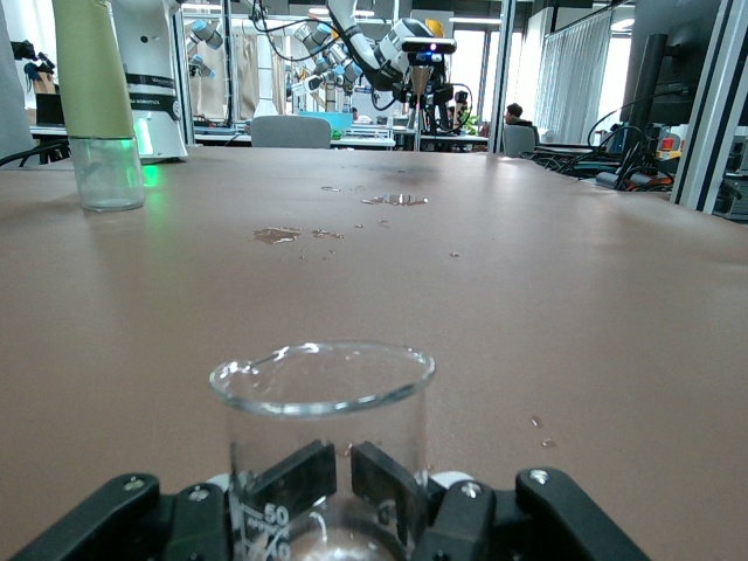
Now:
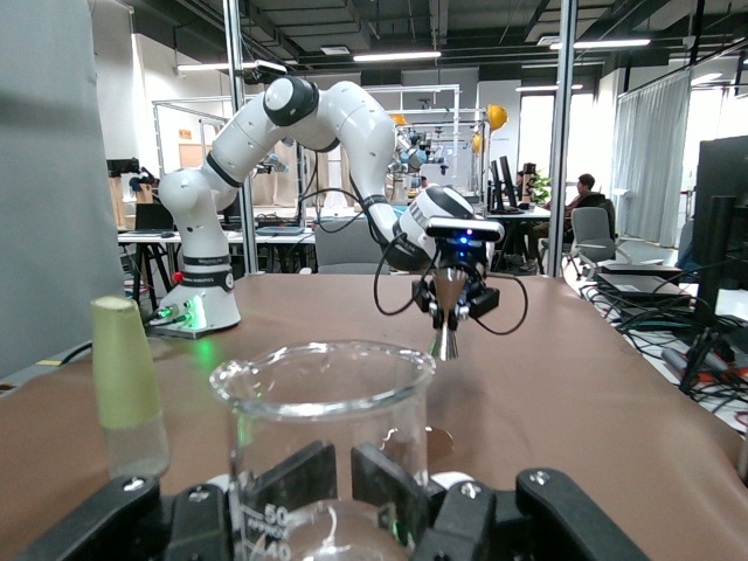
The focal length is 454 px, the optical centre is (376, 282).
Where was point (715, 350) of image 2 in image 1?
[641, 169]
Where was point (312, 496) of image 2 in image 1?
on the gripper
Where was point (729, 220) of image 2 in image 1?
[660, 57]
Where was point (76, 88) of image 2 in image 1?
out of view
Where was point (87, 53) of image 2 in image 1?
out of view
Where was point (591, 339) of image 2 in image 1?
[535, 174]
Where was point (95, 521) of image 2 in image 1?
on the gripper
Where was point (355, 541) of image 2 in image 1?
moved
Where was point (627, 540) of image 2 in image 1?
on the gripper
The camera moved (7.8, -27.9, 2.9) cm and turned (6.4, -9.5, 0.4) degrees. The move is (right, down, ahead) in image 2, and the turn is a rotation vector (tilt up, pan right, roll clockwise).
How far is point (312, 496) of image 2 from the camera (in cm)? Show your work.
Same point in image 1: it moves with the camera, so can't triangulate
Estimated depth ≈ 9.7 cm
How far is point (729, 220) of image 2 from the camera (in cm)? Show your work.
Same point in image 1: (660, 57)
Lens distortion: small
With the camera's turn undone = (660, 57) rotated by (-6.4, 9.5, -0.4) degrees = (757, 91)
Parallax in y = 91 - 220 = -129 px
Pixels from centre = 91 - 282 = -191 px
Depth = (focal length × move down - pixels from centre × move ahead) / parallax = (454 × (-27.9) - (-191) × 2.9) / (-129) = (-12666.6 - (-553.9)) / (-129) = -12112.7 / (-129) = 93.9 cm
